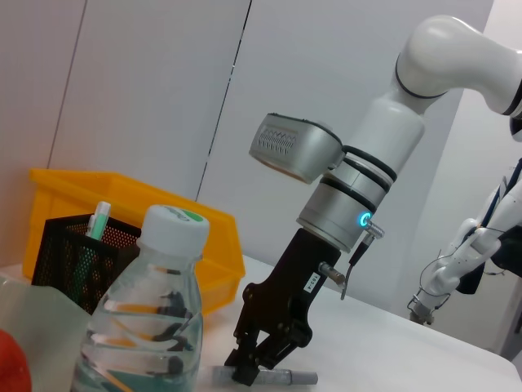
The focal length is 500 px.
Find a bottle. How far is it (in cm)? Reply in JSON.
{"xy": [142, 342], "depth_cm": 22.8}
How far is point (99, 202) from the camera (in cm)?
46.0
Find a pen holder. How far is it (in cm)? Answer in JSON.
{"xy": [78, 265], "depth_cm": 40.0}
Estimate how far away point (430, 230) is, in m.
2.35
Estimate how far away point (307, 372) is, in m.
0.49
